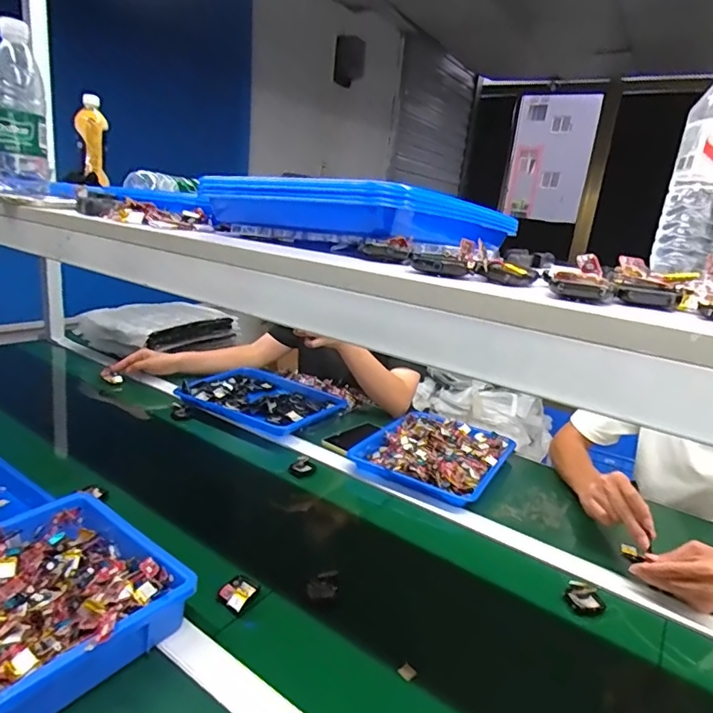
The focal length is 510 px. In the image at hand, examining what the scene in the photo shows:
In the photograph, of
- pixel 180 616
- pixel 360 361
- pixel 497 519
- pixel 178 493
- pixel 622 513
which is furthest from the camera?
pixel 178 493

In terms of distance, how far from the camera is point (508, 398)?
1601mm

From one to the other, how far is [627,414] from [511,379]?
0.064 m

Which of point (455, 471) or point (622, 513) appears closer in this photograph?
point (622, 513)

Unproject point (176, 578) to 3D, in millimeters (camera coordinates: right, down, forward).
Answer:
(-191, 236, 539)

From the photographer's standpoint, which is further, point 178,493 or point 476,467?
point 178,493

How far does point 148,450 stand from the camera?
1459mm

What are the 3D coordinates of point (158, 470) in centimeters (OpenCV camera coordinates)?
(-57.9, 33.5, 148.2)

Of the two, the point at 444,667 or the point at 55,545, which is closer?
the point at 55,545

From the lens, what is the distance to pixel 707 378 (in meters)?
0.251

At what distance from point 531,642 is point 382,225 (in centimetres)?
108.7

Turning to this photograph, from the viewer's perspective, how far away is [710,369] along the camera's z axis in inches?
9.82

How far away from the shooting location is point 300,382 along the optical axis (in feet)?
3.931

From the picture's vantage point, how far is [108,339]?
1.282 metres

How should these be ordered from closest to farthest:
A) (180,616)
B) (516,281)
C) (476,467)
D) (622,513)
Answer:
1. (516,281)
2. (180,616)
3. (622,513)
4. (476,467)

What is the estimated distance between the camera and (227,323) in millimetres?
1388

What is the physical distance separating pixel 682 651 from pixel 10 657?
2.469 feet

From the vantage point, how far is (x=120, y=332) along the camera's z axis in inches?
50.12

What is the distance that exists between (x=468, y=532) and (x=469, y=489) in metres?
0.072

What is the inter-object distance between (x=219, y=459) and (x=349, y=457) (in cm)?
73.2

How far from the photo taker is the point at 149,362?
1.189m

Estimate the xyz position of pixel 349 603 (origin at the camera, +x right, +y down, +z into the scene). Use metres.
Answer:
(-0.017, 0.608, 1.245)

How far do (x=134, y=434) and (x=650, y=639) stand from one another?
4.197 feet
